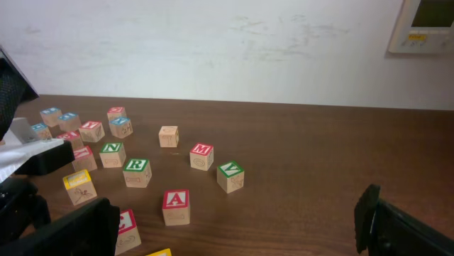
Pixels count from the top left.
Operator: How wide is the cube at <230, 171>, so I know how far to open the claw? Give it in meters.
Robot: The real-world width of the cube at <230, 171> is close to 0.042 m.
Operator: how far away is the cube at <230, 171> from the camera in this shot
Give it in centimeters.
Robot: Along the camera's viewing axis, the cube at <230, 171> is 32.9 cm out.
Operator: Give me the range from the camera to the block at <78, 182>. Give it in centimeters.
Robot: The block at <78, 182> sits 30.7 cm from the camera.
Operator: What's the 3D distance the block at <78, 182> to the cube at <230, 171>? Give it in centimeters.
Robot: The 3D distance between the block at <78, 182> and the cube at <230, 171> comes to 20.7 cm.
